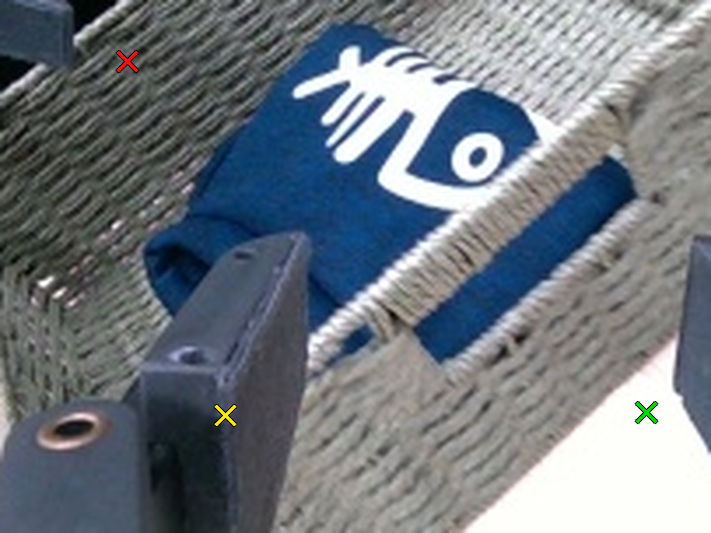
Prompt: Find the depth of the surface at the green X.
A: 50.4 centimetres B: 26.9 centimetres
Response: B

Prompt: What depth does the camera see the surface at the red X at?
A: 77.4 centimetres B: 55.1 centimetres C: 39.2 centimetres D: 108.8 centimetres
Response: C

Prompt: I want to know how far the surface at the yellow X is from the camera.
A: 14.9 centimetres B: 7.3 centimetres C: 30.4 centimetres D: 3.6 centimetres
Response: B

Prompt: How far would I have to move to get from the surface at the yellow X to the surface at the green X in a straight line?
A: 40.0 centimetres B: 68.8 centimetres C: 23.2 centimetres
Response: C

